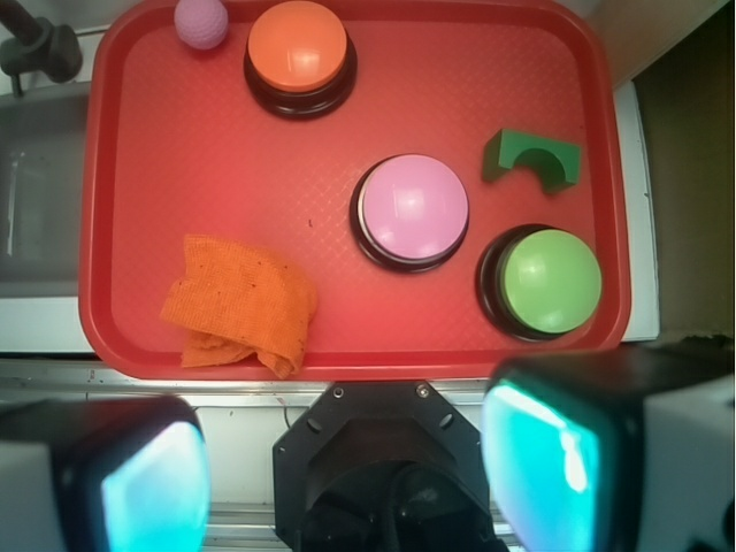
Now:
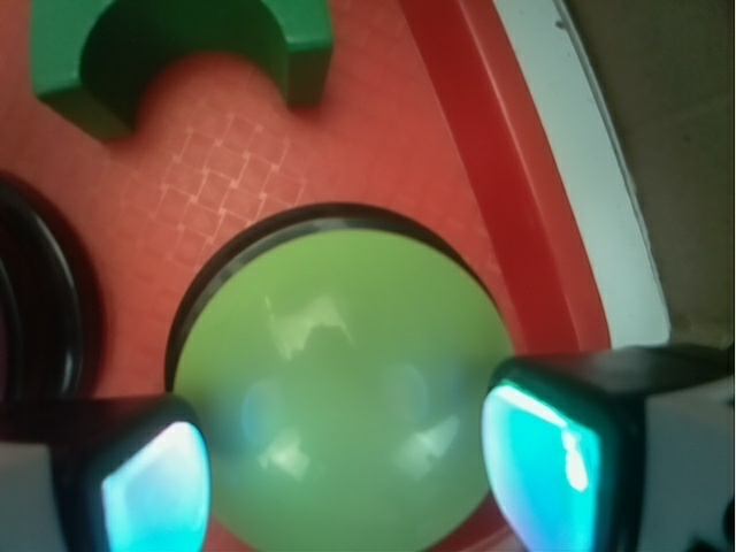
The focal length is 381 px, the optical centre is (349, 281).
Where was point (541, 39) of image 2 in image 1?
[636, 198]
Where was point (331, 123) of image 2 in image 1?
[555, 203]
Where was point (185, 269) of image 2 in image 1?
[493, 231]
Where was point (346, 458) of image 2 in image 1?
[549, 292]
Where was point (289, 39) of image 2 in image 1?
[566, 177]
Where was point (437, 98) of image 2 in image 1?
[592, 207]
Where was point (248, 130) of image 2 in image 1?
[528, 195]
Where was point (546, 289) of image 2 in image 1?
[612, 283]
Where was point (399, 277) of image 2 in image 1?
[576, 251]
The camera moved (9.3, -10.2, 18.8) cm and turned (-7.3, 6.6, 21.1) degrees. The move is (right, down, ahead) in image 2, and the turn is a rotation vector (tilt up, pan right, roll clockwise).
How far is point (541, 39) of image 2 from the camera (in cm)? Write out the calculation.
Match in image 1: (636, 198)
Lens distortion: too large to triangulate
Depth by eye ~ 11.8 cm
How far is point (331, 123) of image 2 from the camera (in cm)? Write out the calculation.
Match in image 1: (555, 203)
Lens distortion: small
Without the rotation = (555, 203) rotated by (7.3, -6.6, -21.1) degrees = (461, 95)
Disparity in x = 461 - 331 = 130 px
Pixels from centre = 461 - 349 = 112 px
Depth = (focal length * move right - pixels from centre * move ahead) / disparity = (381 * 9.3 - 112 * 18.8) / 130 = (3543.3 - 2105.6) / 130 = 1437.7 / 130 = 11.1 cm
